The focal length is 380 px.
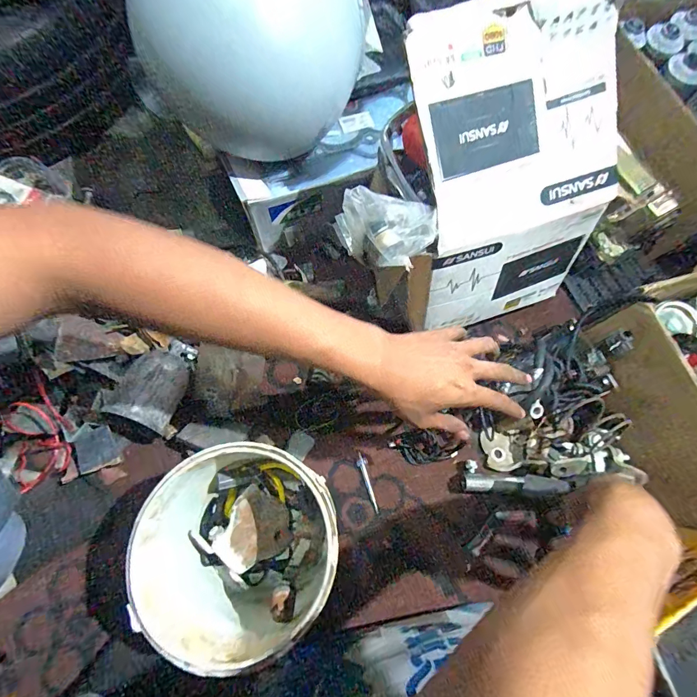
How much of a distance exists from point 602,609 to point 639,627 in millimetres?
28

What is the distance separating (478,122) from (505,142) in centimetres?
3.7

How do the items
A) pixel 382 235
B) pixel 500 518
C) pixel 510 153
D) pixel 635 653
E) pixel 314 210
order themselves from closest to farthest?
pixel 635 653 < pixel 382 235 < pixel 510 153 < pixel 500 518 < pixel 314 210

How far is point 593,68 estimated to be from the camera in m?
0.391

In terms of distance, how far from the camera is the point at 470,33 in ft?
1.169

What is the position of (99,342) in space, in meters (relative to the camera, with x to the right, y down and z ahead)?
(-0.338, -0.009, 0.516)

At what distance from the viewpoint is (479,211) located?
16.48 inches

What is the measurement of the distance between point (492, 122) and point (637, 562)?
0.393 m

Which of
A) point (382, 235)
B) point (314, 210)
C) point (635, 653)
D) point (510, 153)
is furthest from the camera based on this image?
point (314, 210)

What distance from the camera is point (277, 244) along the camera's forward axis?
604mm

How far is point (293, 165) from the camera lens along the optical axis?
1.866 ft

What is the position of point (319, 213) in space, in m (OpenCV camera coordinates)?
(-0.043, -0.202, 0.569)

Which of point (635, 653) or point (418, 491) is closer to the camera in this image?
point (635, 653)

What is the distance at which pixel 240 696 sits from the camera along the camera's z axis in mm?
402

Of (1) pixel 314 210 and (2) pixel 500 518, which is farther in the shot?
(1) pixel 314 210

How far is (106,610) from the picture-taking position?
1.543ft

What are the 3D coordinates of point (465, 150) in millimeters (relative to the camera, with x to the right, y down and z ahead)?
(120, -202, 387)

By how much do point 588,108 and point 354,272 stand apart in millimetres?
336

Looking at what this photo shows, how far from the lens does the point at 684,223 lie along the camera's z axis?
1.803 ft

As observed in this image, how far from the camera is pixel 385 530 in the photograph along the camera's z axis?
0.517m

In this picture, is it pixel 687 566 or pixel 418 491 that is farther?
pixel 418 491

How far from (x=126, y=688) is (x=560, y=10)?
82.8cm
